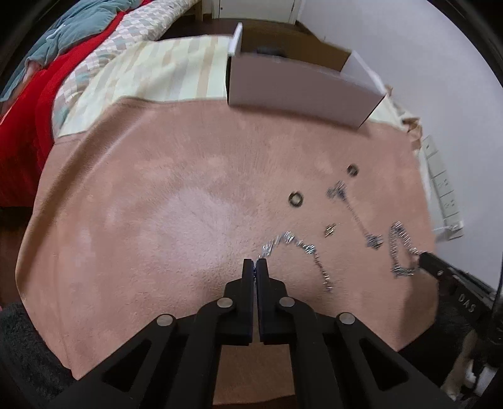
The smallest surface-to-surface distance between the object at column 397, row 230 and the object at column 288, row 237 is 85 millimetres.
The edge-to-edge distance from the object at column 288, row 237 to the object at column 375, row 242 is 51 millimetres.
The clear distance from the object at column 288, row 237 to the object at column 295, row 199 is 25 millimetres.
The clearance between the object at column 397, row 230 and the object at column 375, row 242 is 13 millimetres.
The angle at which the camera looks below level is 69°.
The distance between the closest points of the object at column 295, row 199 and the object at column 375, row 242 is 29 millimetres.
